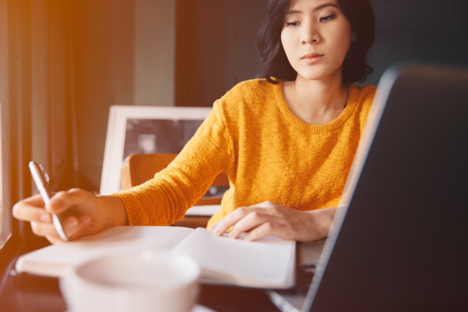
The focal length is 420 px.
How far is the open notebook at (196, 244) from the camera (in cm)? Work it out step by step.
Edges: (21, 256), (295, 272)
Real size ≈ 34.9 cm
Size in the image = √((295 - 21)² + (272 - 256)²) = 274 px
Depth = focal length × real size / size in the image = 420 × 34.9 / 274 = 53.5 cm
